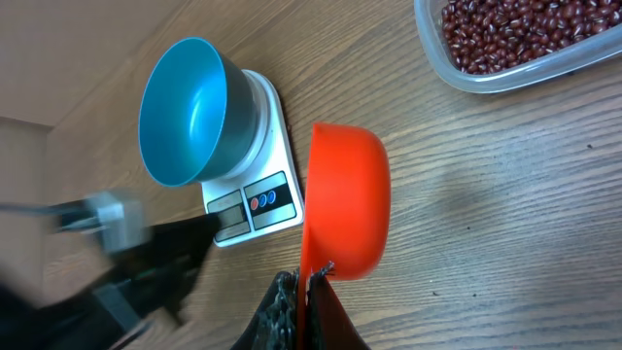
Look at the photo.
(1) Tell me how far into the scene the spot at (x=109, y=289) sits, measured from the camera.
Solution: It's about 25.9 cm away.
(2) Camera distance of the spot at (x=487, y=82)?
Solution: Approximately 20.4 cm.
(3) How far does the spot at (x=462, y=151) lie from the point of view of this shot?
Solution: 27.5 cm from the camera.
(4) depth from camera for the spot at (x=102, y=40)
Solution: The camera is 60.9 cm from the spot at (x=102, y=40).
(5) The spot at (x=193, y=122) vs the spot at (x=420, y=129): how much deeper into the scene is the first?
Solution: Looks like 12.9 cm.
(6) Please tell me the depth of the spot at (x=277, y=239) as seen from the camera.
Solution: Approximately 38.2 cm.
